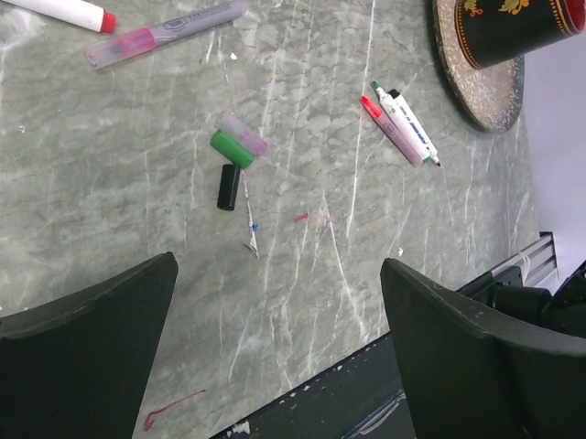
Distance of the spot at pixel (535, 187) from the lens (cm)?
67.4 cm

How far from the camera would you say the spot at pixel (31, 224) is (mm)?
180 mm

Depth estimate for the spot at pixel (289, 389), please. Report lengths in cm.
27.5 cm

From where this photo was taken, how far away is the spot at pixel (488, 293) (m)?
0.480 m

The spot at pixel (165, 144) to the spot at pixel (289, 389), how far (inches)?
7.9 in

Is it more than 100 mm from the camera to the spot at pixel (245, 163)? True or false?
True

